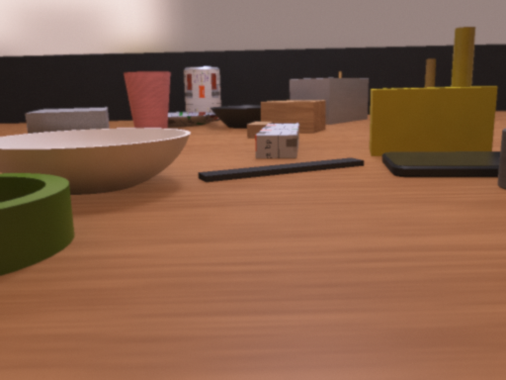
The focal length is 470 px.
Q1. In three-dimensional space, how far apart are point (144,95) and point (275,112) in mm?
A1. 211 millimetres

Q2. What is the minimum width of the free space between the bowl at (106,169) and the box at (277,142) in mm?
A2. 88 millimetres

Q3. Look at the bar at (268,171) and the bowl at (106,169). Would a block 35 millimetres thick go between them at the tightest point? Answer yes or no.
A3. no

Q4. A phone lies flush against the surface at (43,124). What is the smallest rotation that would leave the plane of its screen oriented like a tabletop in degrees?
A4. 90°

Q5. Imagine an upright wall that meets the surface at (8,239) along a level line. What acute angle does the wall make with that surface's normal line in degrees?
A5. 90°

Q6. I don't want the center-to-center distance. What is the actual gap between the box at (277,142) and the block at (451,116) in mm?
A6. 68 millimetres

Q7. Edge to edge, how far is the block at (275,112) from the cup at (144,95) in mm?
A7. 166 millimetres

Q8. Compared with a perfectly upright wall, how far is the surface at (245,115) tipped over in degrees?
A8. 40°

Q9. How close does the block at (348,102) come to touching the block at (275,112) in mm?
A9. 92 millimetres

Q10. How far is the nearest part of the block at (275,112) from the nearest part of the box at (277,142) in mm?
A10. 108 millimetres

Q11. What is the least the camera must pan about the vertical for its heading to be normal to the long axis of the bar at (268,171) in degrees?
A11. 24°

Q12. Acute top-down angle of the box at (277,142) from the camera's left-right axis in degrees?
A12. 84°

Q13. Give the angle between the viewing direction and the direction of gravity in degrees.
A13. 78°

